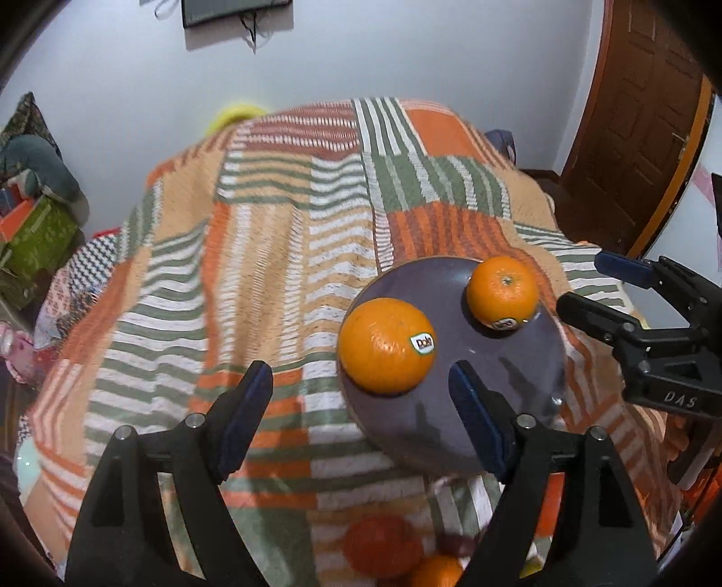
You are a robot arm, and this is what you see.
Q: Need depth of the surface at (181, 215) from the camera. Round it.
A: Its depth is about 30 centimetres.
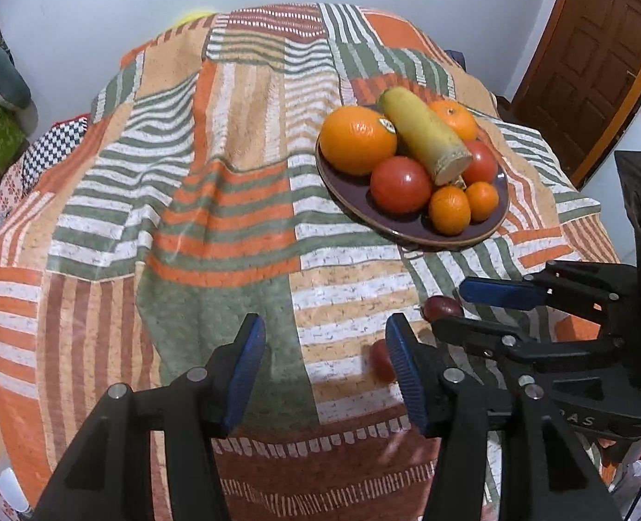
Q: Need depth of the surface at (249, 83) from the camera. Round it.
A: Its depth is about 28 centimetres.
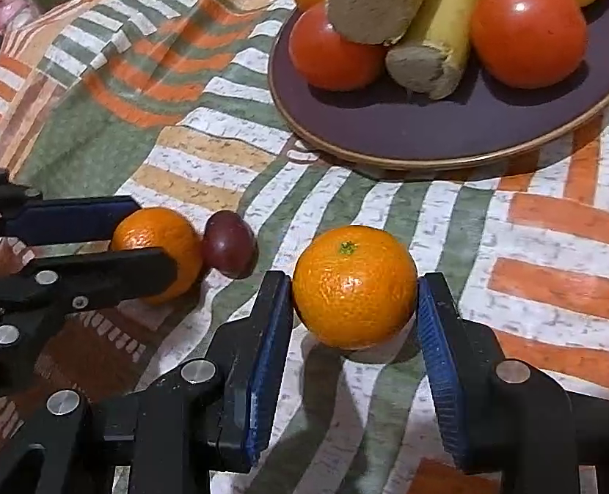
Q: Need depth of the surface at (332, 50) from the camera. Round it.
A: Its depth is about 18 centimetres.
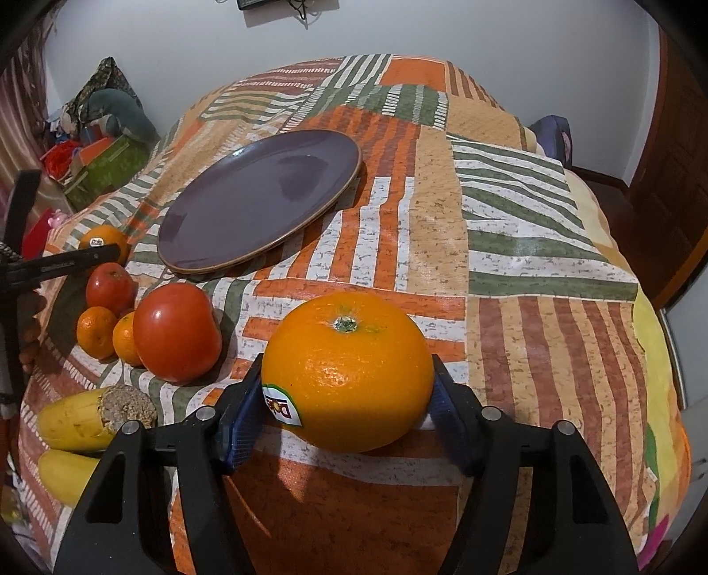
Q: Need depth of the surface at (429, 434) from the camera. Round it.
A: Its depth is about 9 centimetres.
